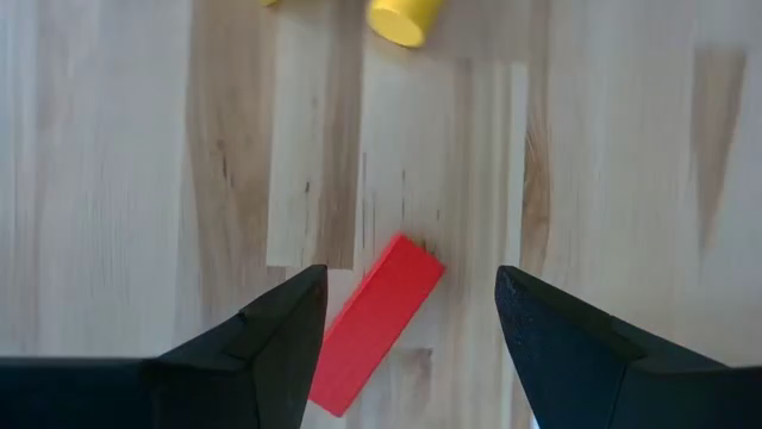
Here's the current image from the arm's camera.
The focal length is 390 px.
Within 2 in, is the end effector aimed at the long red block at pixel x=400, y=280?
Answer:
Yes.
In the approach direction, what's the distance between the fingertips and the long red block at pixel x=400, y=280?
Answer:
About 6.6 cm.
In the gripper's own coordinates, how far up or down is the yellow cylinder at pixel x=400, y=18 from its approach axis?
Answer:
8.1 cm up.
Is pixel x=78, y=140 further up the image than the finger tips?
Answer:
Yes.
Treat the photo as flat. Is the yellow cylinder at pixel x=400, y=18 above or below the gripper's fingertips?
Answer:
Above.
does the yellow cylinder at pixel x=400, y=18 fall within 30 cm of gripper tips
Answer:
Yes.
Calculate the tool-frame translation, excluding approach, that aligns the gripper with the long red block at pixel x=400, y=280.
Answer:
0.2 cm left and 3.5 cm down.
